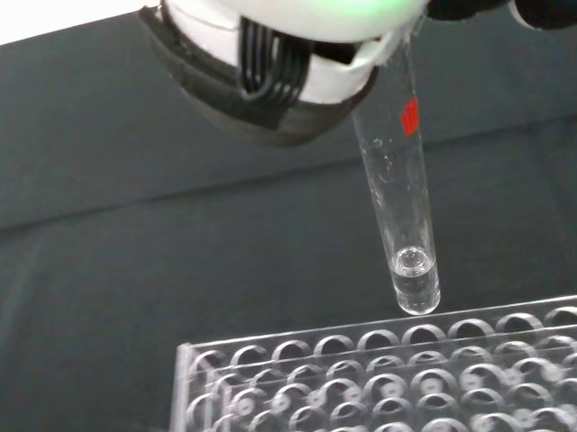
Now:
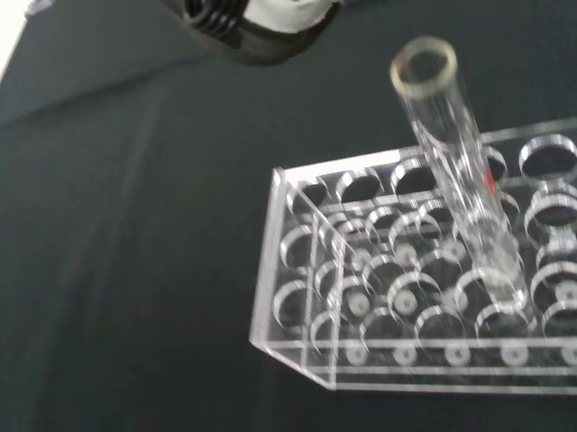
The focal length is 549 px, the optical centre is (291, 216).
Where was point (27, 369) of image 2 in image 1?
out of view
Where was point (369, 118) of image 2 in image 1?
[246, 283]
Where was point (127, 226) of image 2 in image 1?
[20, 376]
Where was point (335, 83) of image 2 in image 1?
[218, 251]
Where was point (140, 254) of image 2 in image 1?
[34, 404]
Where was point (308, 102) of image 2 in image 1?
[195, 265]
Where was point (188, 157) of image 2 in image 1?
[83, 309]
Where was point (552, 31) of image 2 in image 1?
[375, 227]
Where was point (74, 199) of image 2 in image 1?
out of view
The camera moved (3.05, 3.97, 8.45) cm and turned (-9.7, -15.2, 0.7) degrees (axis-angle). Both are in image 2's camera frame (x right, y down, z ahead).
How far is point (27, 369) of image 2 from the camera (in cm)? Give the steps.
Match in image 1: out of view, so can't triangulate
Depth ≈ 36.7 cm
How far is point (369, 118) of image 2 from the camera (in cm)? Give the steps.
Match in image 1: (246, 283)
Lens distortion: small
With the camera's turn undone = (246, 283) rotated by (9.7, 15.2, -0.7) degrees = (393, 189)
Disparity in y = 189 - 118 = 71 px
Pixels from centre = 189 - 216 = -27 px
Depth = (focal length × move down - pixels from centre × move ahead) / disparity = (549 × 3.97 - (-27) × 8.45) / 71 = (2179.53 - (-228.15)) / 71 = 2407.68 / 71 = 33.9 cm
